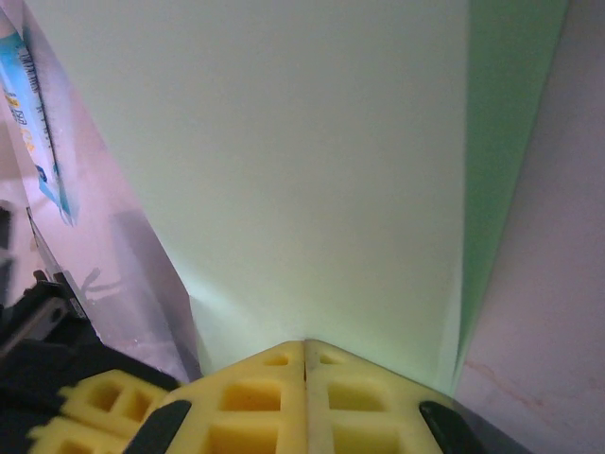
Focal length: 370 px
Between pixel [201, 273] and pixel [84, 416], what's the distance, in m? Digits only.
0.060
Camera-to-sheet at [312, 171] range, in m? Digits only.
0.073
Estimate, in the real 3D scene, the distance from pixel [403, 176] to the sheet at [312, 171]. (Unit: m) Digits only.
0.020
I want to know how far pixel [71, 130] is from pixel [147, 314]. (Unit: m) Digits only.
0.127
Figure out whether pixel [84, 416] or pixel [494, 430] is nearer the camera.
pixel [494, 430]
Straight-line distance, pixel [435, 97] to pixel [494, 430], in m? Digits only.
0.054
Work out which of pixel [147, 314] and pixel [435, 97] is closer to the camera.
pixel [435, 97]
